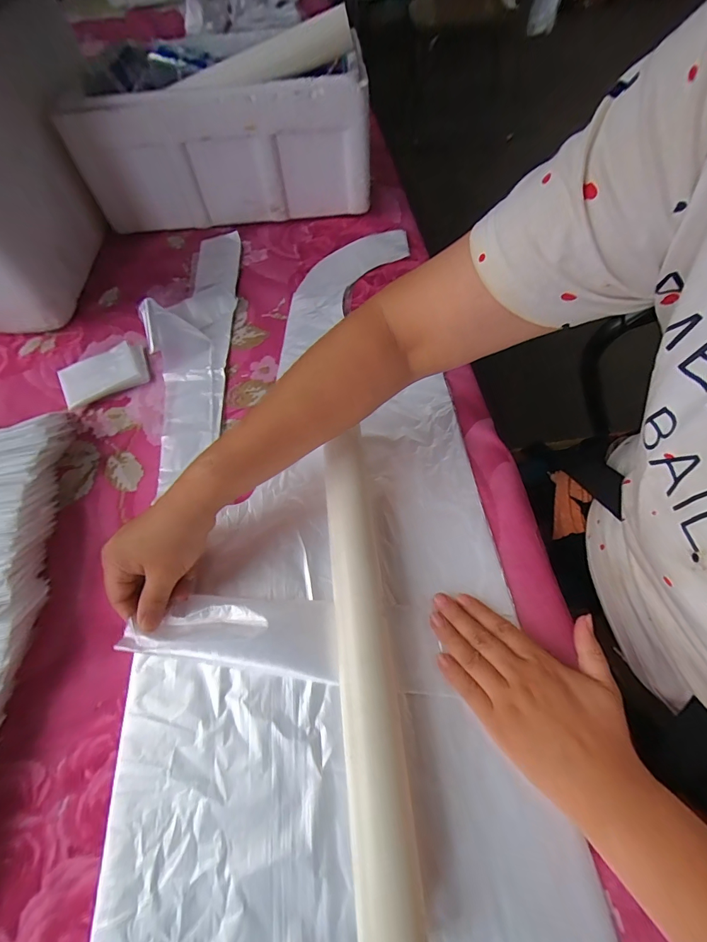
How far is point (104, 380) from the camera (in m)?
0.443
